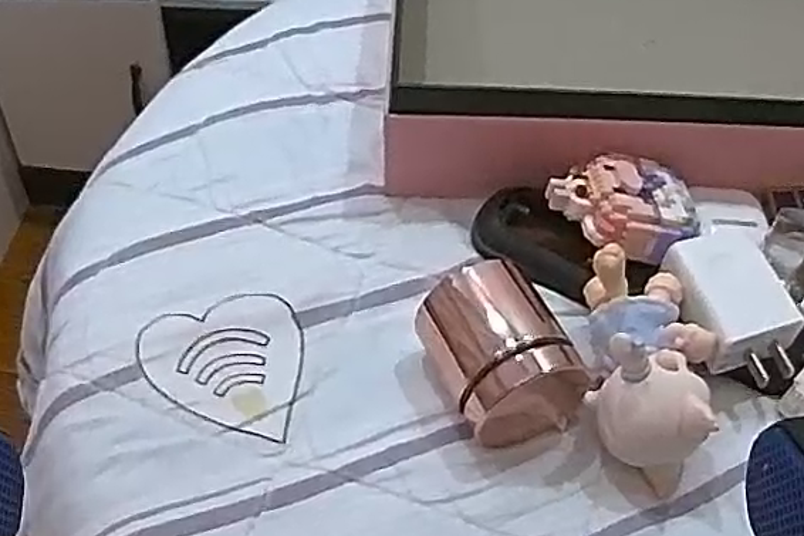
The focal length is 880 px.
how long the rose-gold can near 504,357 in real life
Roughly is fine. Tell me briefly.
Looks like 67 mm.
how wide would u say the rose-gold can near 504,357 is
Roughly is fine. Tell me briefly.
46 mm, roughly.
